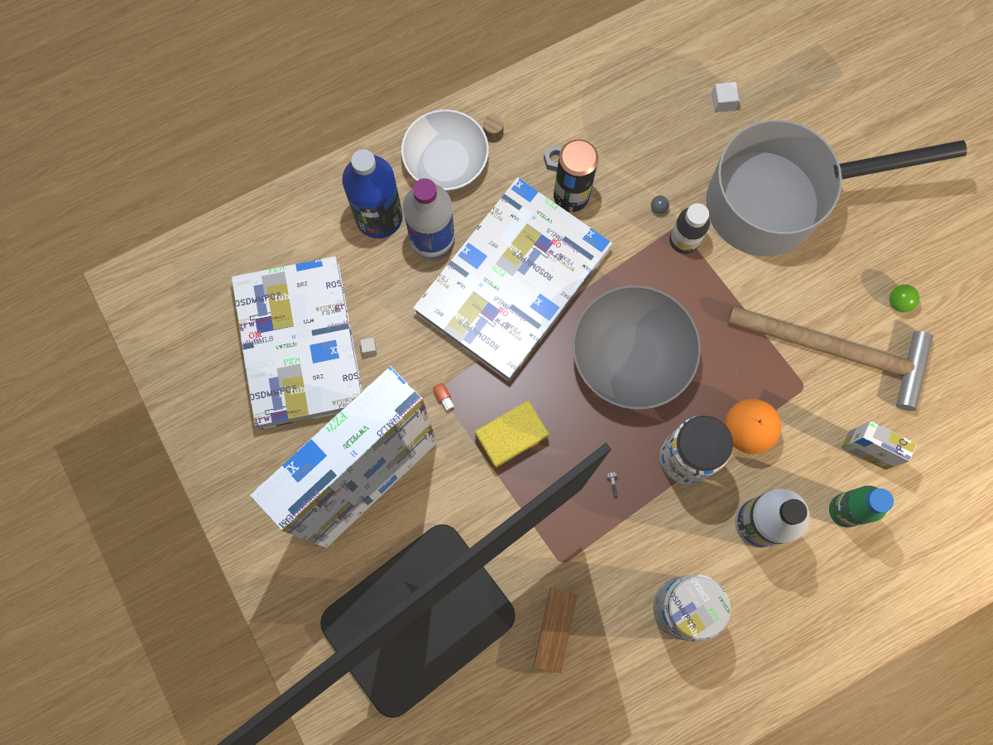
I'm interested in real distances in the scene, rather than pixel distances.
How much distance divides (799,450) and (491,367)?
1.454ft

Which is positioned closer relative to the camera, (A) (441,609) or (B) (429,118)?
(A) (441,609)

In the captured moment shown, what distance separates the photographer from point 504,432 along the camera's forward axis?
4.461 feet

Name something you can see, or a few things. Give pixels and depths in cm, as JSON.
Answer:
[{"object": "bowl", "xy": [445, 148], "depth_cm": 148.5}, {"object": "cube", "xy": [368, 346], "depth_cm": 139.9}]

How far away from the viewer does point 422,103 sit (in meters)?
2.410

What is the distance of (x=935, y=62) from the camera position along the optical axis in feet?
5.009

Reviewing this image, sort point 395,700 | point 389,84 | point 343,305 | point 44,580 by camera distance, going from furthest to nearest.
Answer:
point 389,84
point 44,580
point 343,305
point 395,700

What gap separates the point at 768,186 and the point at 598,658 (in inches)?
28.29

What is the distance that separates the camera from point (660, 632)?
4.365 ft

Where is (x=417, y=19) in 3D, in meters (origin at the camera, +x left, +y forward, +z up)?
(0.194, 2.463, 0.867)

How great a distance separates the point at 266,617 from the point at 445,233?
0.568 metres

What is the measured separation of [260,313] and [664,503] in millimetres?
618

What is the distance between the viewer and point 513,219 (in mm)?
1434

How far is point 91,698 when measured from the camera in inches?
82.34

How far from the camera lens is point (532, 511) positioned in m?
0.912

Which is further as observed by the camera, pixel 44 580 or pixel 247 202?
pixel 44 580

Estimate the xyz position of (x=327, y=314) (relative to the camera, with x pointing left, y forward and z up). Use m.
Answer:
(0.236, 1.397, 0.080)

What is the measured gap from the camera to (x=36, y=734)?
2.074m
